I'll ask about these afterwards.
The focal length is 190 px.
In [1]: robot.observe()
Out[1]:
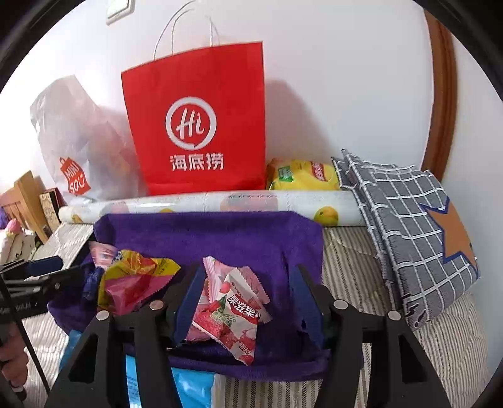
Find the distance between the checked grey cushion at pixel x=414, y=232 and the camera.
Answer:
Roughly 21.7 centimeters.
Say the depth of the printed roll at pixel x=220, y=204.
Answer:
Roughly 28.1 centimeters.
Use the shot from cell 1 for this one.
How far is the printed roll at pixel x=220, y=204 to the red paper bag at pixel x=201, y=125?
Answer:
Roughly 12.4 centimeters.
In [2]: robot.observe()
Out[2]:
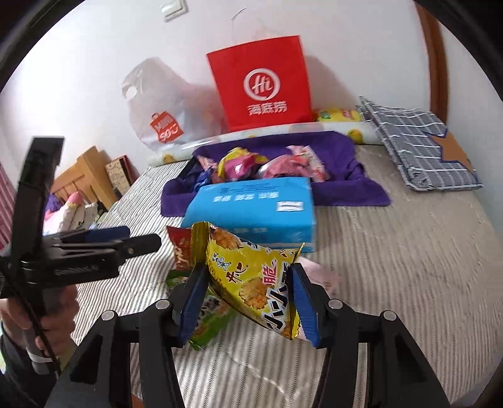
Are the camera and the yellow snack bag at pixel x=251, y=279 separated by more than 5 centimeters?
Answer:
Yes.
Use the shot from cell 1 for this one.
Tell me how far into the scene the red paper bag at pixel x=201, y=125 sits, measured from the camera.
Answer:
Roughly 25.8 centimeters.
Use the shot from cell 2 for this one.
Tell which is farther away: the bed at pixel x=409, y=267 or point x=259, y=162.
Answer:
Point x=259, y=162.
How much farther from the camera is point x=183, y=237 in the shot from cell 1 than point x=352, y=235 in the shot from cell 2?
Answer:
5.6 centimeters.
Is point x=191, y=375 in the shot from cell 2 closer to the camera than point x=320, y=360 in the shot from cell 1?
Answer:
No.
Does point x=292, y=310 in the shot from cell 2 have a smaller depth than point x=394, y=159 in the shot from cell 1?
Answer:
Yes.
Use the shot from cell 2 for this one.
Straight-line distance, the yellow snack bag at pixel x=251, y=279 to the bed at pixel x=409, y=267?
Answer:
Roughly 20.4 centimeters.
